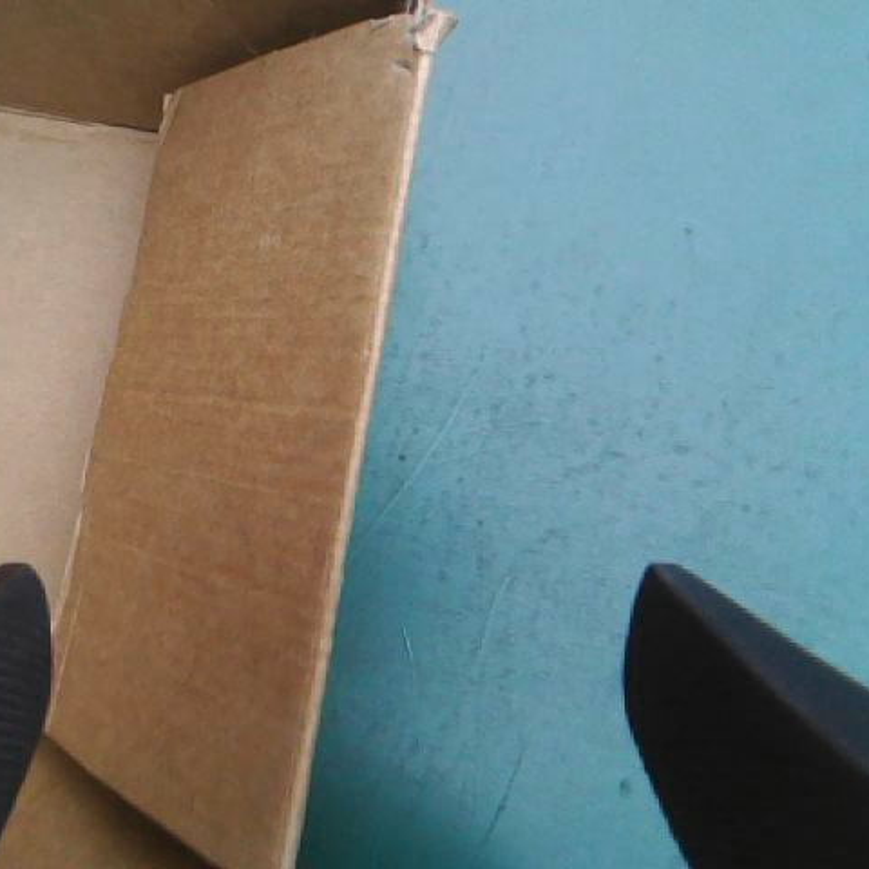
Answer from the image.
Operator: In the left-right direction, how far is the box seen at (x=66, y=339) from the fingers? Answer in cm. Use a full sentence.
Robot: Laterally, the box lies away from the gripper tips by 8.5 centimeters to the left.
Operator: What forward advance puts the fingertips level with the box? Answer in cm. Use a full sentence.
Robot: The gripper's remaining advance to be level with the box is 17.1 centimeters.
